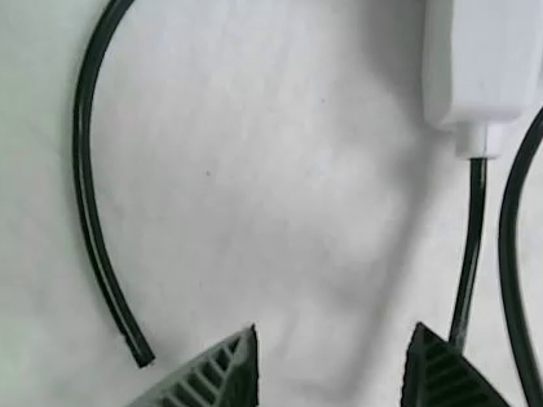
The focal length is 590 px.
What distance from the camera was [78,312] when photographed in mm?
156

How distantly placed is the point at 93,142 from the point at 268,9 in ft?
0.182

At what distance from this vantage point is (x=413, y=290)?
0.149 metres

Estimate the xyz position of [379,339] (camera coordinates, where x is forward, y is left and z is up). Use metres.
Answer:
(0.150, -0.028, -0.035)

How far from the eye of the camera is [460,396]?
9.9cm

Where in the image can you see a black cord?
(468, 252)

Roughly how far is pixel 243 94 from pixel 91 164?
0.043 metres

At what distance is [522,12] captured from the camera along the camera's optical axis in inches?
4.67

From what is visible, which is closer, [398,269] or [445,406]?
[445,406]

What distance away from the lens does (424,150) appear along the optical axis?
14.8 cm

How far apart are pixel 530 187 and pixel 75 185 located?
11.6 centimetres

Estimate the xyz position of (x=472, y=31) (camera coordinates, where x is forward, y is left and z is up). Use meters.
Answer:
(0.119, -0.040, 0.034)

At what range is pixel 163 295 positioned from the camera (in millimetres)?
153

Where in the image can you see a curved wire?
(83, 147)

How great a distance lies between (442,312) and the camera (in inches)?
5.81

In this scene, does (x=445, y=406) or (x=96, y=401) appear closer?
(x=445, y=406)

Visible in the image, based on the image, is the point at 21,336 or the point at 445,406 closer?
the point at 445,406

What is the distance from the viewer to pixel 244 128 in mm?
150

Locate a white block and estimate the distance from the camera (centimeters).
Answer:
(485, 26), 11.9 centimeters

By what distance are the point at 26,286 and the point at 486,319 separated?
121 mm
